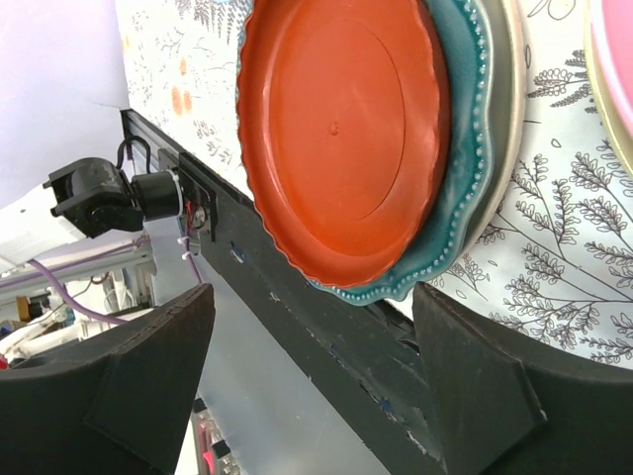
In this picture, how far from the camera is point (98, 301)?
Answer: Roughly 50.8 in.
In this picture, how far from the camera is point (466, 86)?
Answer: Roughly 5.5 in.
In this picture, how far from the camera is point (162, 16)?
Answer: Roughly 18.1 in.
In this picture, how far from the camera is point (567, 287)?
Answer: Roughly 6.3 in.
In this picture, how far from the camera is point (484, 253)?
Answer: Roughly 7.4 in.
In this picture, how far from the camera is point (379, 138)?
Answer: Roughly 7.5 in.
